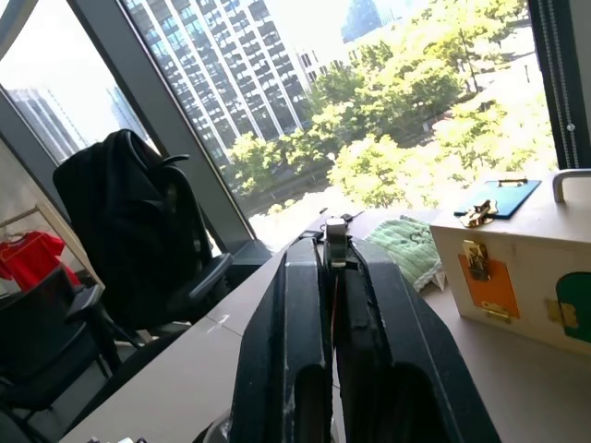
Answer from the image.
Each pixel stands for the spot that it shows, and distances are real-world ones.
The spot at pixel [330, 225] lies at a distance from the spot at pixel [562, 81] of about 67 cm.
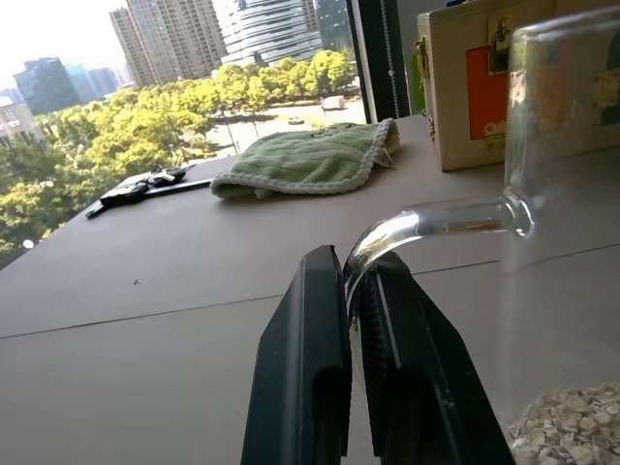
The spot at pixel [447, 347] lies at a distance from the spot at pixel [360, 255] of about 3 cm.
